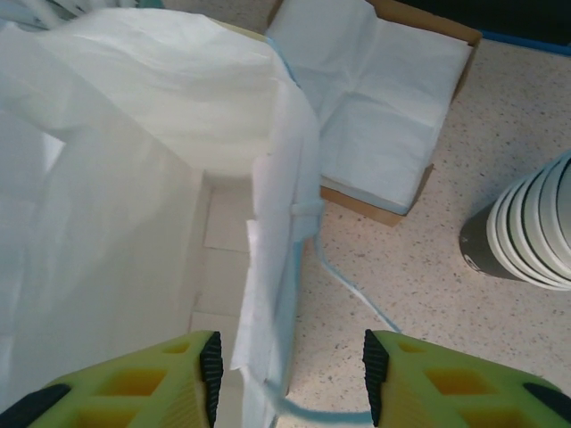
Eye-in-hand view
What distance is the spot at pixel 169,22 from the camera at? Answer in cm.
13.8
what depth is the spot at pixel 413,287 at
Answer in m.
0.360
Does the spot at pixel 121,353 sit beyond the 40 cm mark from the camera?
nope
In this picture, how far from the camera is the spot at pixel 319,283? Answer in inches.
14.5
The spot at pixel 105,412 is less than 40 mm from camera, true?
nope
